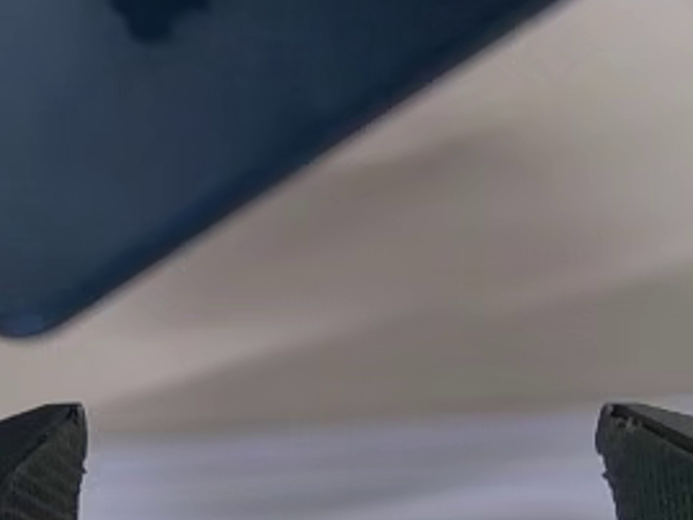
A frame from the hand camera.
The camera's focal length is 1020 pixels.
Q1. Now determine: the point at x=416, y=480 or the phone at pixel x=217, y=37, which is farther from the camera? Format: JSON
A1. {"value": "point at x=416, y=480"}

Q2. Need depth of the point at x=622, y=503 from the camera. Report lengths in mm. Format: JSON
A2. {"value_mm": 101}

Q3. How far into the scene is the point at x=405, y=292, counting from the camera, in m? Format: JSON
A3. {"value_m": 0.256}

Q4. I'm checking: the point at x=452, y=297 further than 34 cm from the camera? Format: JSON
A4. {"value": false}

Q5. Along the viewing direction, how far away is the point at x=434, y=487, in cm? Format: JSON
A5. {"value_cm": 21.2}

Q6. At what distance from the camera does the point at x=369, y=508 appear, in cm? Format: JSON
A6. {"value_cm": 20.7}

